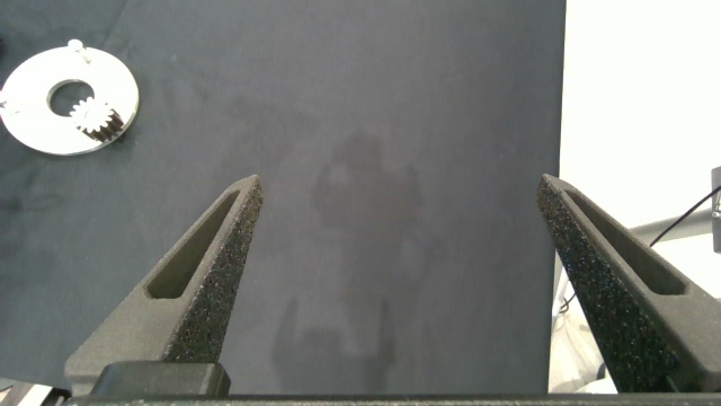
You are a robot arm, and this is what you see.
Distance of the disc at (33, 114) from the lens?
Approximately 16.3 in
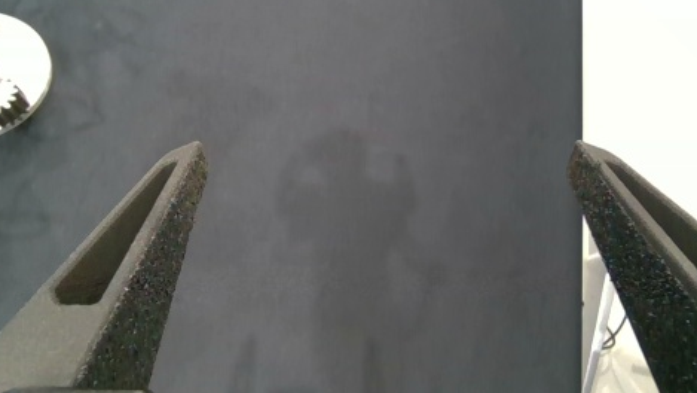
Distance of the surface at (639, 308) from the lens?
Approximately 3.7 in
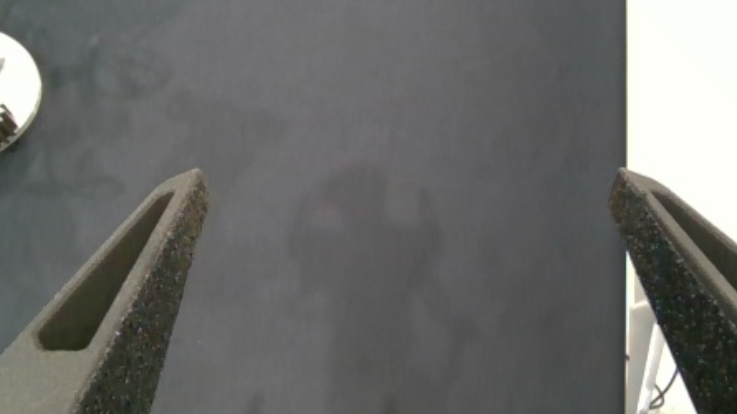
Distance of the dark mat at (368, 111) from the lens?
Approximately 20.5 in
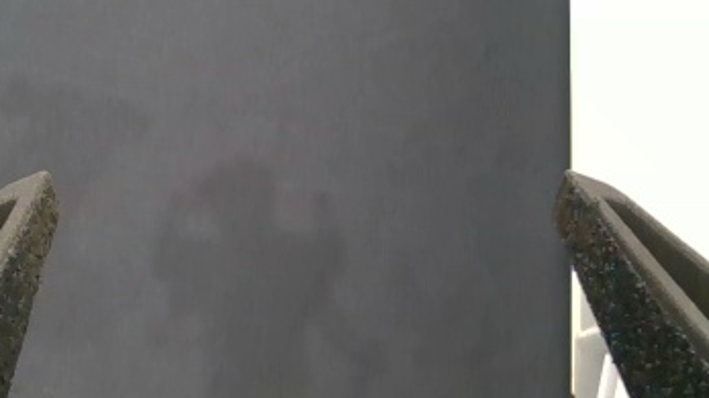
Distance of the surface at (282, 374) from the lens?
Approximately 17.3 in
